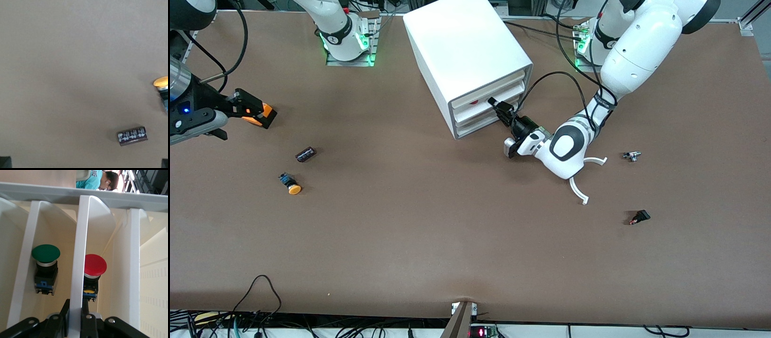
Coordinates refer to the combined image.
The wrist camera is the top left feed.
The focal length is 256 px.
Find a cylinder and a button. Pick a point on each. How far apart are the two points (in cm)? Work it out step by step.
Cylinder: at (133, 135), depth ≈ 54.3 cm
Button: at (165, 89), depth ≈ 52.2 cm
Gap across the image ≈ 11.6 cm
Depth gap = 54.3 − 52.2 = 2.1 cm
Straight-line distance = √(gap across the image² + depth gap²) = √(11.6² + 2.1²) = 11.8 cm
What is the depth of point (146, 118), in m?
0.56
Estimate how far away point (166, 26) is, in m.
0.54
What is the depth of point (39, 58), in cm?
55.8
